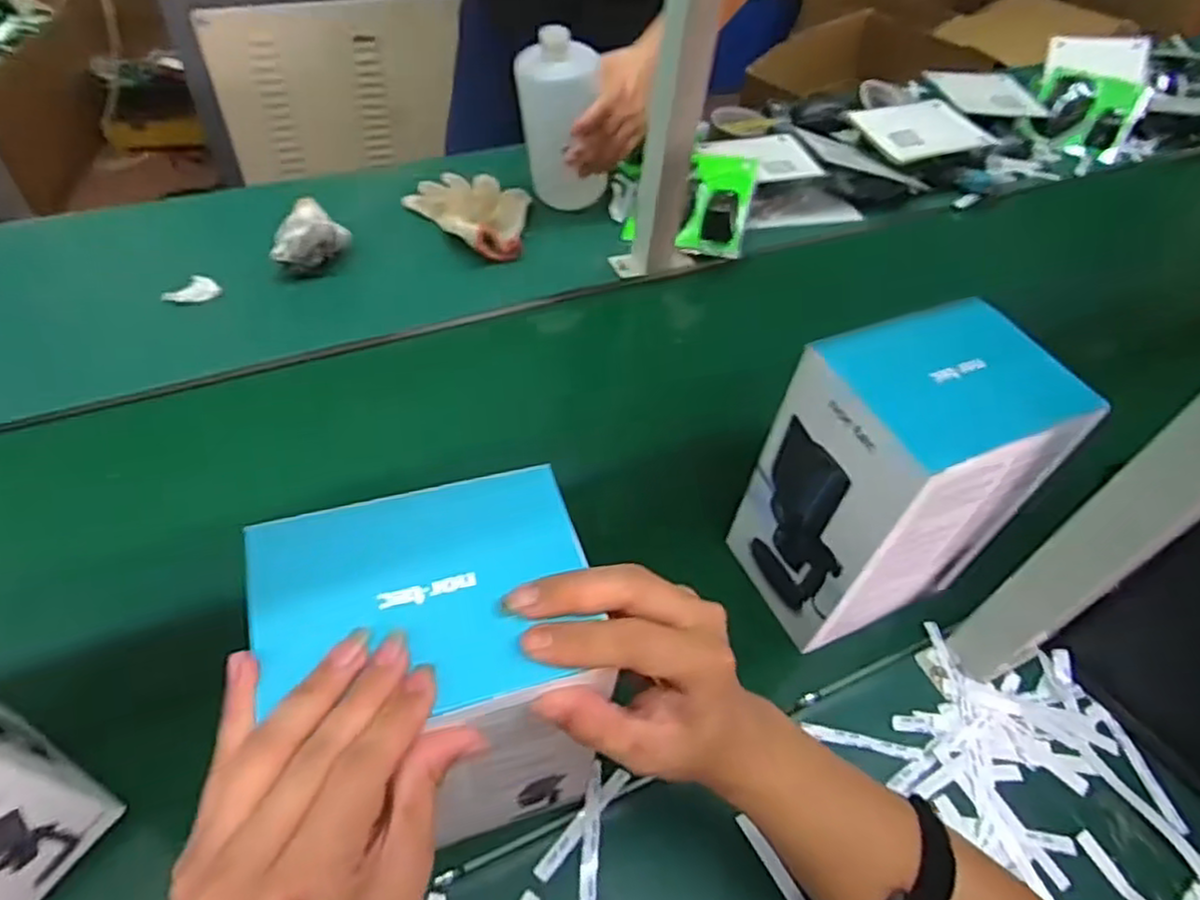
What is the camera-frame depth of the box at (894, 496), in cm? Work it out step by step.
Edges: (1011, 321), (760, 595)
True size across the view ≈ 27.2 cm
Size in the image = √((1011 − 760)² + (595 − 321)²) = 372 px
Focal length ≈ 720 px
Distance = focal length × true size / size in the image = 720 × 27.2 / 372 = 52.6 cm
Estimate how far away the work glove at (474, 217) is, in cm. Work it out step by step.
Edges: (418, 182), (522, 248)
True size across the view ≈ 15.3 cm
Size in the image = √((522 − 418)² + (248 − 182)²) = 123 px
Distance = focal length × true size / size in the image = 720 × 15.3 / 123 = 89.6 cm
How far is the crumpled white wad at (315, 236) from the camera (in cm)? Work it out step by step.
Edges: (322, 207), (274, 262)
True size across the view ≈ 8.2 cm
Size in the image = √((322 − 274)² + (262 − 207)²) = 73 px
Distance = focal length × true size / size in the image = 720 × 8.2 / 73 = 80.9 cm
